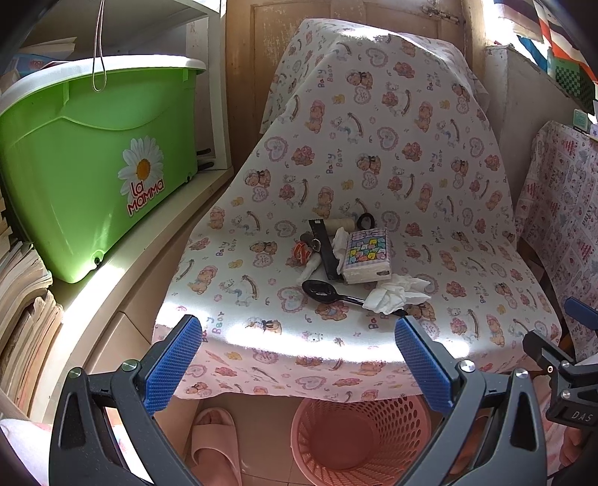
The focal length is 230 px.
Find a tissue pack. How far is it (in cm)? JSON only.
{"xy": [368, 258], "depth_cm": 24.0}
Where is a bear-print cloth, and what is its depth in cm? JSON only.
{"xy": [373, 157], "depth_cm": 31.0}
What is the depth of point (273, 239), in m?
0.327
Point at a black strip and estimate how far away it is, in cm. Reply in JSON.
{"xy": [324, 246], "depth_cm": 28.7}
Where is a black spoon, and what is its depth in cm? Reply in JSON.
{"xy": [321, 291], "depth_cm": 23.6}
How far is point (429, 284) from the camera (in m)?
0.254
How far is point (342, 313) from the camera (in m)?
0.226
